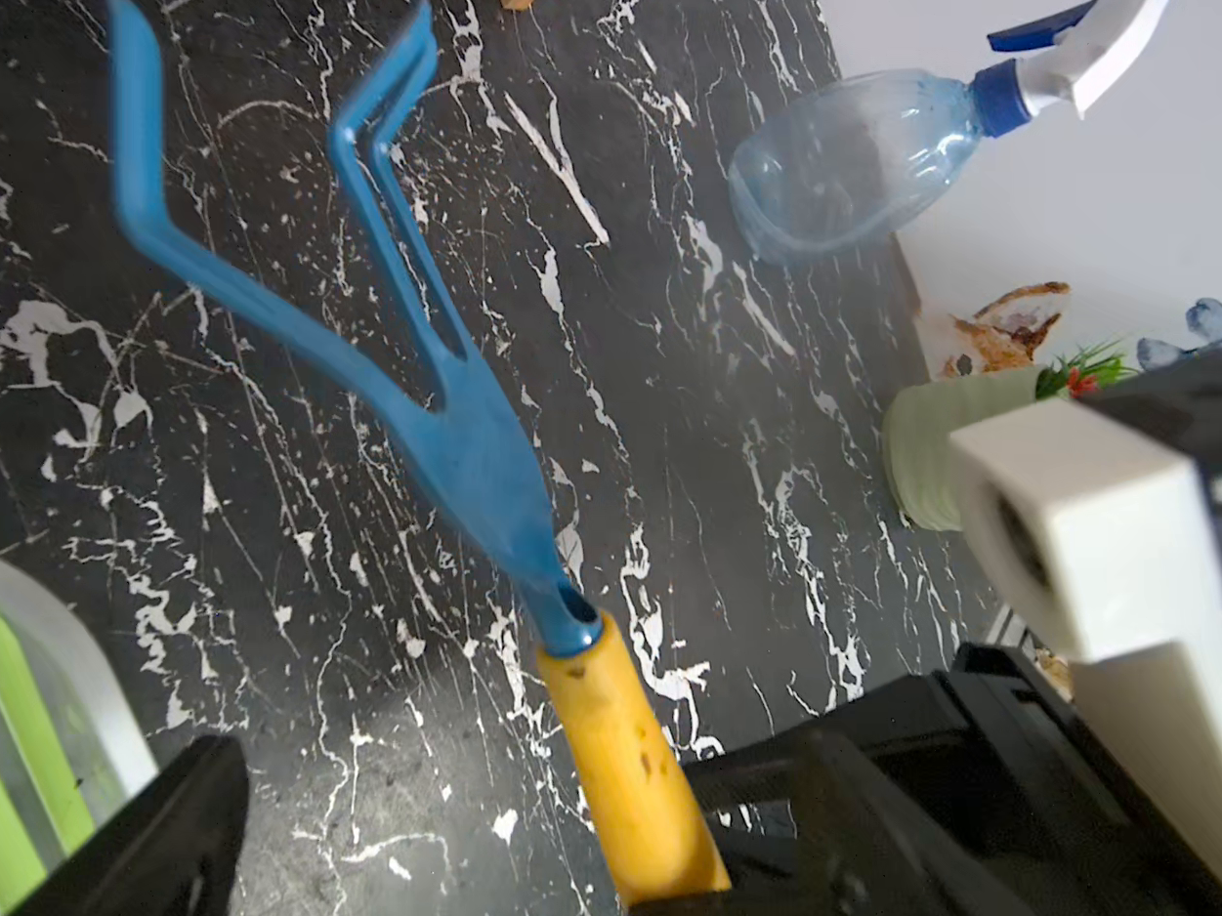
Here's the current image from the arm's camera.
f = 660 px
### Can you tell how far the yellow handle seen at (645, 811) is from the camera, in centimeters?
13.9 centimeters.

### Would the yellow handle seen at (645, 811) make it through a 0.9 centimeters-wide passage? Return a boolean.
False

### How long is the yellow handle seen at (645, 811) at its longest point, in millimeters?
56 millimeters.

